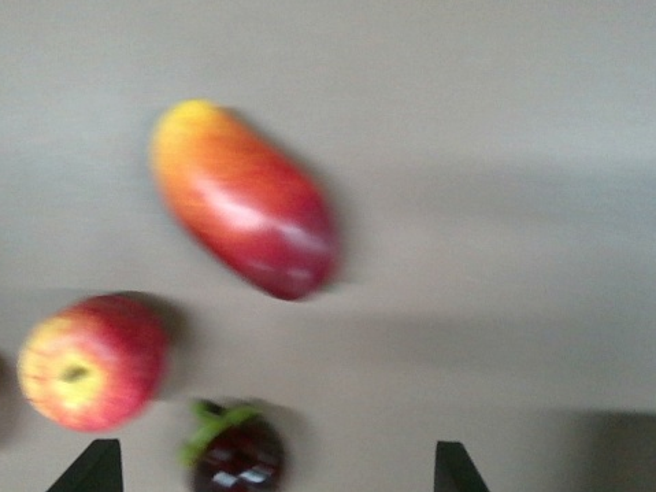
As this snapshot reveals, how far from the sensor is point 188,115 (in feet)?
0.862

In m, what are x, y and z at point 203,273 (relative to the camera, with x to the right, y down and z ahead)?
(-0.074, 0.016, 0.313)

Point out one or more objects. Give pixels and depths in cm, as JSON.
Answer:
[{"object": "apple", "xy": [93, 361], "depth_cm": 25.8}]

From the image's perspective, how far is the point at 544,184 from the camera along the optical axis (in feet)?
0.994

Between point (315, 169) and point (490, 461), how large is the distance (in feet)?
0.688

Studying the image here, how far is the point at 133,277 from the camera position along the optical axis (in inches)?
12.36

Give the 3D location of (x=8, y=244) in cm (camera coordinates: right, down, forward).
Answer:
(-19.2, -0.1, 31.1)

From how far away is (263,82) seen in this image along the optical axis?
0.297m

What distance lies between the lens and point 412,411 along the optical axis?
32.4cm

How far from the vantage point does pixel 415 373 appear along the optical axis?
0.320 m

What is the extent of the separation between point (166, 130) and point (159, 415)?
178 mm

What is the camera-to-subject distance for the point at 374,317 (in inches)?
12.42

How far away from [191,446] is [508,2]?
30.5 centimetres

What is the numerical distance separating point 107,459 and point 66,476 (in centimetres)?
1.5

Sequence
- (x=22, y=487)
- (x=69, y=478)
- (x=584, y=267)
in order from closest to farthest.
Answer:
(x=69, y=478) < (x=584, y=267) < (x=22, y=487)

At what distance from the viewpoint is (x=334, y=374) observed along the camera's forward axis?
32.1 centimetres

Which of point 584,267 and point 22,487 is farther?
point 22,487

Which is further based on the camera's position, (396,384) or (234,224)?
(396,384)
